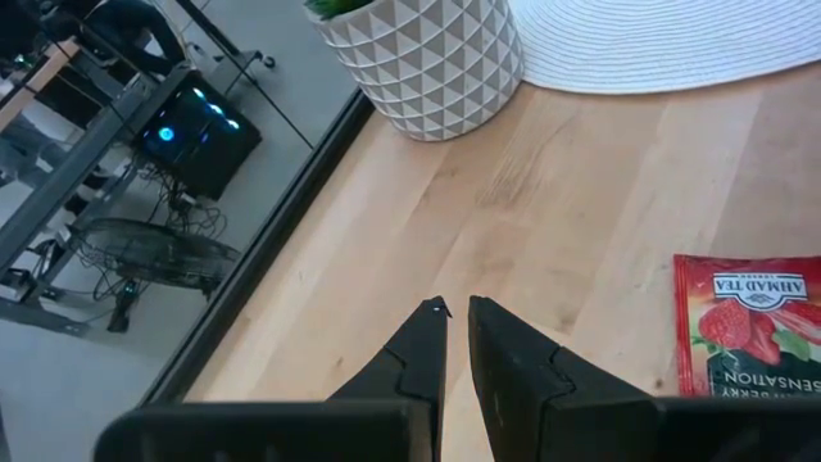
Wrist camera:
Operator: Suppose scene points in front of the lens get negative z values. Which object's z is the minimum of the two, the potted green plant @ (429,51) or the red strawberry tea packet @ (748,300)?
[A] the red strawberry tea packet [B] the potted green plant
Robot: [B]
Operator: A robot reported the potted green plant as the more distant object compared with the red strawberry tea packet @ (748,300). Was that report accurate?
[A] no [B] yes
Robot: [B]
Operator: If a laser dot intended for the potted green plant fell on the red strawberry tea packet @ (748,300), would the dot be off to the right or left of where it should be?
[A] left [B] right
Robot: [B]
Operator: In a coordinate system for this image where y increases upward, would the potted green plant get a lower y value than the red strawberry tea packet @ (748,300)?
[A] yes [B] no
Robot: [B]
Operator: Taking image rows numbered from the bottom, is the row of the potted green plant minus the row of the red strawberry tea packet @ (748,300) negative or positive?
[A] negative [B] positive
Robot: [B]
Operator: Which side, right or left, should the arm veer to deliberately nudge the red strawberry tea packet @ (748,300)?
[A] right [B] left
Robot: [A]
